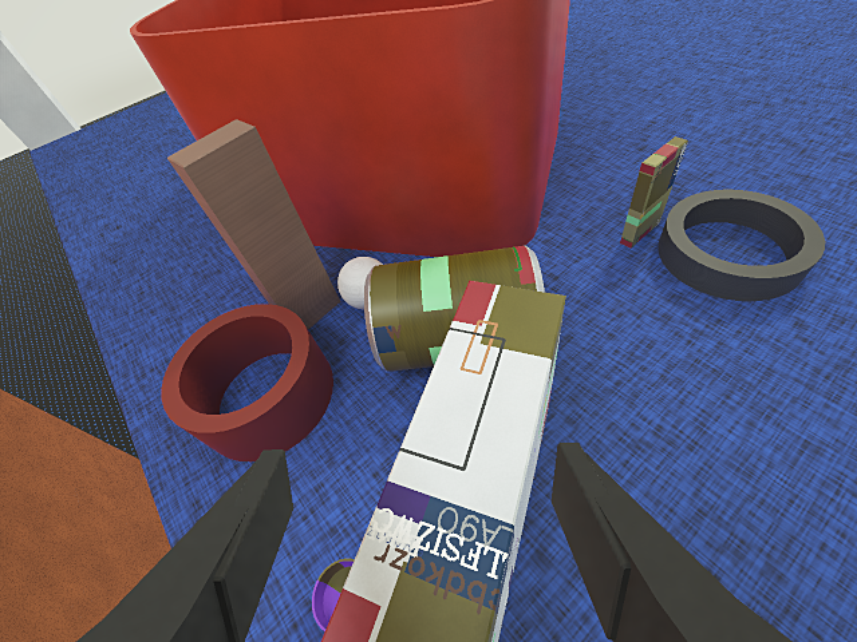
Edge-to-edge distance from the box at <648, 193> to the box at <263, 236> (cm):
24.2 centimetres
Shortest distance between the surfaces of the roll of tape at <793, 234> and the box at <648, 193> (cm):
0.8 centimetres
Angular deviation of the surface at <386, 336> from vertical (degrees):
33 degrees
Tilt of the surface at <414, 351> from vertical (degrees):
12 degrees
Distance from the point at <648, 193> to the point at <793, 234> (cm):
11.3 centimetres
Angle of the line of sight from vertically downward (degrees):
39 degrees
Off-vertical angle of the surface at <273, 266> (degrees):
0 degrees
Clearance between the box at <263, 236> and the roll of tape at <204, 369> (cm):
0.4 centimetres
